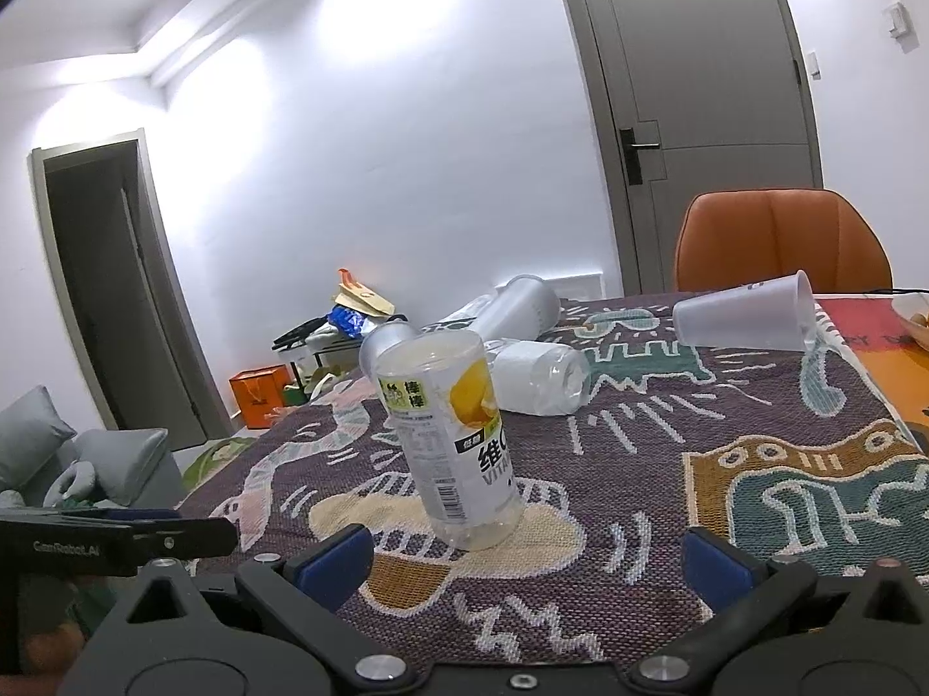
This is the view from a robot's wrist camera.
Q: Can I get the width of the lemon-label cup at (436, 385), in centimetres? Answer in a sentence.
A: Measured across, the lemon-label cup at (436, 385) comes to 5.8 cm.
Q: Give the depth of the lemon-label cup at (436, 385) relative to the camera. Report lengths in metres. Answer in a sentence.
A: From where the picture was taken, the lemon-label cup at (436, 385) is about 0.241 m away.
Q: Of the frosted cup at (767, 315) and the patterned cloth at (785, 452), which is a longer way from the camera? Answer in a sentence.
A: Between the frosted cup at (767, 315) and the patterned cloth at (785, 452), the greater distance from the camera belongs to the frosted cup.
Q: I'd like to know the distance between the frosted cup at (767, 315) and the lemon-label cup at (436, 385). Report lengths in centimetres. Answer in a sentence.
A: The Euclidean distance from the frosted cup at (767, 315) to the lemon-label cup at (436, 385) measures 36.0 cm.
